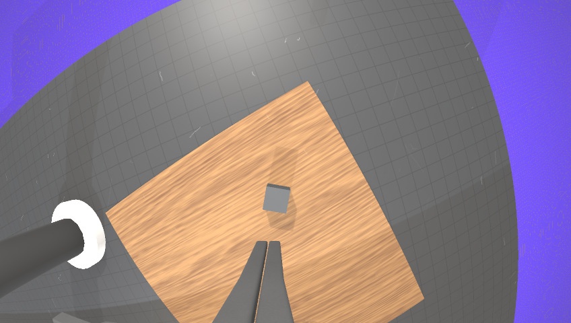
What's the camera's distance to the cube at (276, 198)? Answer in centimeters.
About 24.2cm
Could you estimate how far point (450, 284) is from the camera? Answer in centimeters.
About 27.3cm
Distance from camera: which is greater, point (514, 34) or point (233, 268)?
Point (514, 34)
